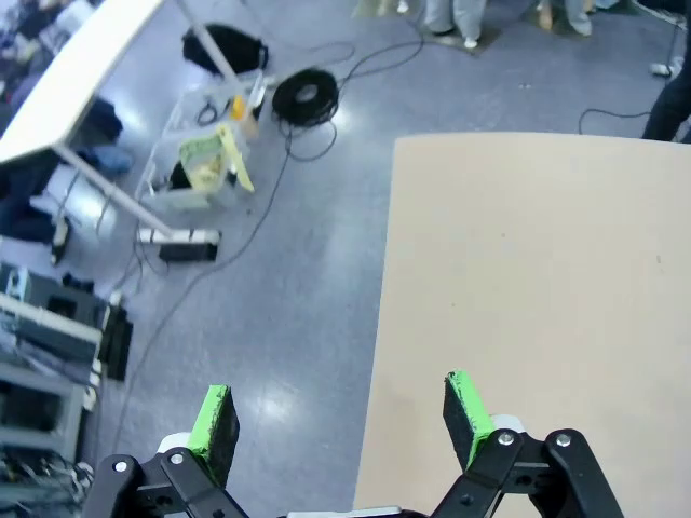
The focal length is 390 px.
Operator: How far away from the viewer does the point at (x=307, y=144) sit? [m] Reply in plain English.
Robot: Approximately 1.66 meters.
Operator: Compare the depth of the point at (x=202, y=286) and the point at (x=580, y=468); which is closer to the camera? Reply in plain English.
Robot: The point at (x=580, y=468), I think.
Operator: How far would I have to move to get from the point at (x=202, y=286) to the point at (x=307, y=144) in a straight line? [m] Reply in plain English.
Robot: I get 0.76 meters.
